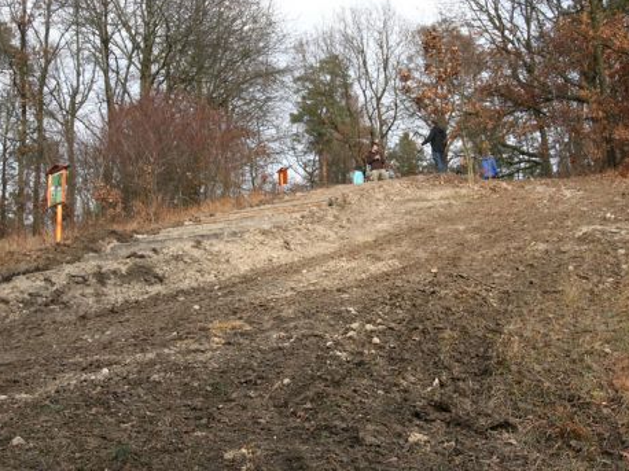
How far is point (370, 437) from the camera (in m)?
4.22
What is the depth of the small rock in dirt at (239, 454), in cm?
402.3
